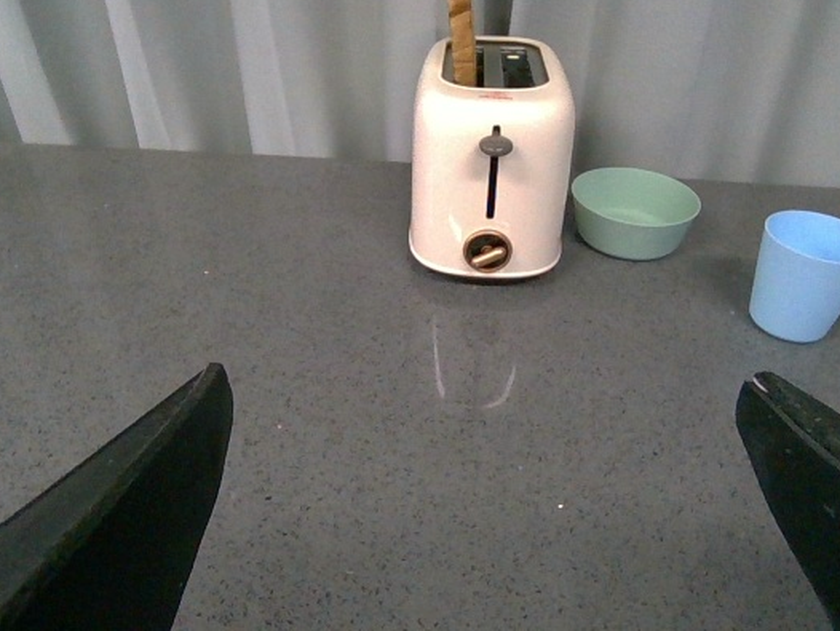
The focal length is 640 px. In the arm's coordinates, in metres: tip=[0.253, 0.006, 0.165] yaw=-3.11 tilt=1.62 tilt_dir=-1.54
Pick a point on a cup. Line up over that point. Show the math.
Cup: at (815, 259)
Where the gripper would land: below the image
Offset right in the image ≈ 0.277 m
Offset up in the image ≈ 0.317 m
Image right, in the arm's axes = (cos(yaw), sin(yaw)) = (cos(-3.11), sin(-3.11)) = (-1.000, -0.032)
Image up, in the arm's axes = (-sin(yaw), cos(yaw)) = (0.032, -1.000)
Move = offset right × image right + offset up × image up = 0.277 × (-1.000, -0.032) + 0.317 × (0.032, -1.000) = (-0.267, -0.326) m
Goal = tip + move = (0.253, 0.006) + (-0.267, -0.326) = (-0.014, -0.320) m
Distance to move = √((-0.267)² + (-0.326)²) = 0.421 m
Lined up before the move (within 0.02 m)? 0.421 ≥ 0.02, so no
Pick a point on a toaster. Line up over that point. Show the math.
Toaster: at (492, 142)
Where the gripper would land: below the image
Offset right in the image ≈ 0.046 m
Offset up in the image ≈ 0.367 m
Image right, in the arm's axes = (cos(yaw), sin(yaw)) = (cos(-3.11), sin(-3.11)) = (-1.000, -0.032)
Image up, in the arm's axes = (-sin(yaw), cos(yaw)) = (0.032, -1.000)
Move = offset right × image right + offset up × image up = 0.046 × (-1.000, -0.032) + 0.367 × (0.032, -1.000) = (-0.034, -0.368) m
Goal = tip + move = (0.253, 0.006) + (-0.034, -0.368) = (0.219, -0.362) m
Distance to move = √((-0.034)² + (-0.368)²) = 0.370 m
Lined up before the move (within 0.02 m)? 0.370 ≥ 0.02, so no
